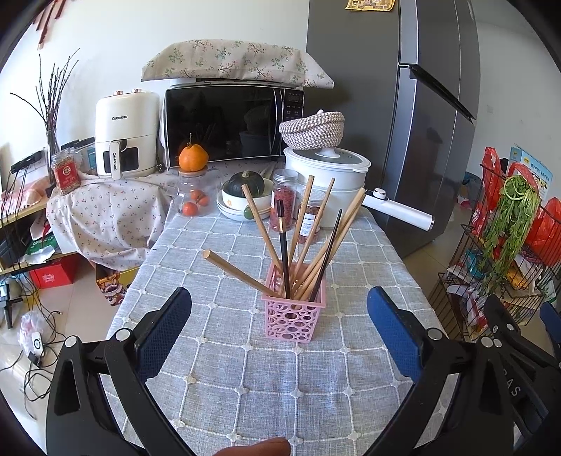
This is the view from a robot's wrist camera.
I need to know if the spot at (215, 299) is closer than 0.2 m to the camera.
No.

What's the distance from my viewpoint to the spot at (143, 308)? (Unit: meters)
I'd estimate 0.307 m.

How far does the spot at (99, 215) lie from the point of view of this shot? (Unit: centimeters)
Roughly 51.2 cm.

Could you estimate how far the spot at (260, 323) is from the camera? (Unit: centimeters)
About 31.9 cm from the camera.

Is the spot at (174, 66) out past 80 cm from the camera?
No.

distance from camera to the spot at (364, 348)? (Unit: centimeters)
28.0 cm, roughly.

